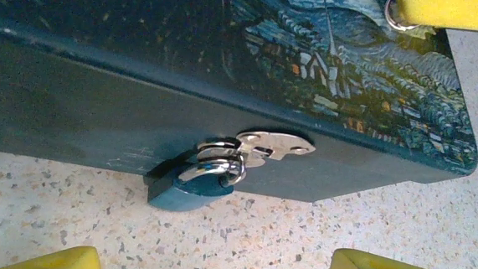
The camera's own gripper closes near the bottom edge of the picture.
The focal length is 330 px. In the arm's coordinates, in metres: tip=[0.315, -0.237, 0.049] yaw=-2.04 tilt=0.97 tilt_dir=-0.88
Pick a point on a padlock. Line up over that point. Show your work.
Padlock: at (189, 183)
Where the gripper would land: (164, 268)
Gap right in the picture: about -0.003 m
Gap up in the picture: about 0.026 m
Picture right, in the arm's axes = (cos(yaw), sin(yaw)) = (cos(-2.04), sin(-2.04)) = (-0.452, -0.892)
Picture up, in the arm's axes = (-sin(yaw), cos(yaw)) = (0.892, -0.452)
Move = gap right * picture right + gap up * picture up = -0.003 * (-0.452, -0.892) + 0.026 * (0.892, -0.452) = (0.025, -0.009) m
Target = tip + move = (0.315, -0.237) + (0.025, -0.009) = (0.340, -0.246) m
Length of the move = sqrt(0.025^2 + (-0.009)^2) = 0.027 m
Lined up before moving (within 0.02 m)? 0.027 >= 0.02, so no
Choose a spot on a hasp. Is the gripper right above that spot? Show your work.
Hasp: at (273, 144)
Where the gripper would land: (164, 268)
Gap right in the picture: about 0.003 m
Gap up in the picture: about 0.029 m
Picture right, in the arm's axes = (cos(yaw), sin(yaw)) = (cos(-2.04), sin(-2.04)) = (-0.452, -0.892)
Picture up, in the arm's axes = (-sin(yaw), cos(yaw)) = (0.892, -0.452)
Move = gap right * picture right + gap up * picture up = 0.003 * (-0.452, -0.892) + 0.029 * (0.892, -0.452) = (0.025, -0.016) m
Target = tip + move = (0.315, -0.237) + (0.025, -0.016) = (0.340, -0.253) m
Length of the move = sqrt(0.025^2 + (-0.016)^2) = 0.030 m
Lined up (within 0.02 m)? 0.030 >= 0.02, so no
